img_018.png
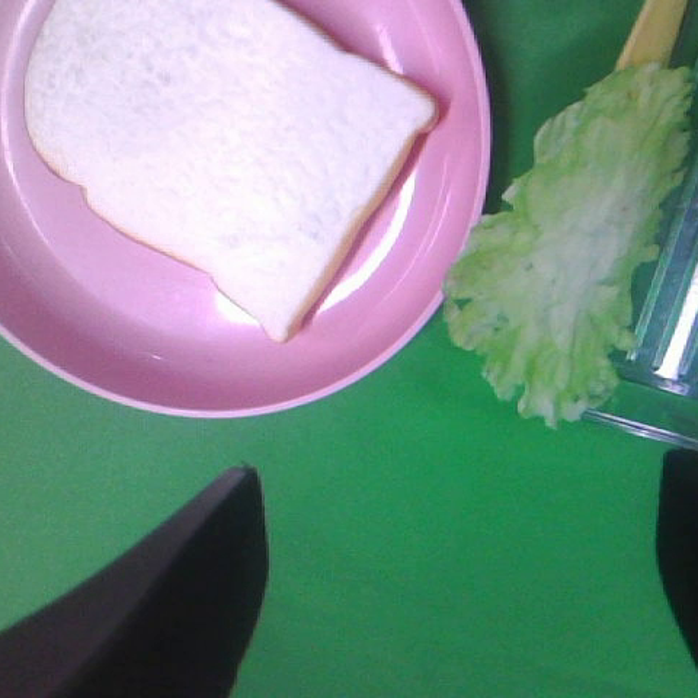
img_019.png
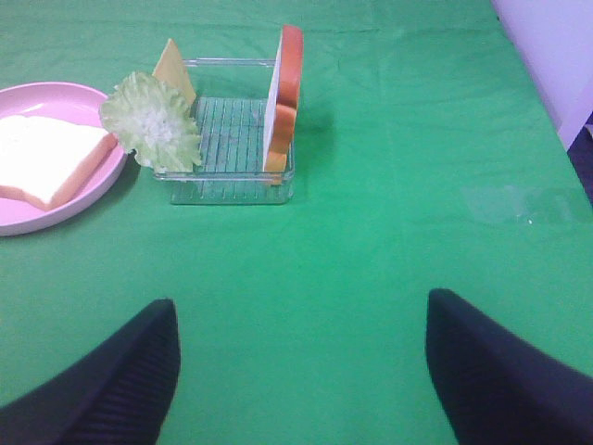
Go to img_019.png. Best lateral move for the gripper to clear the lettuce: right.
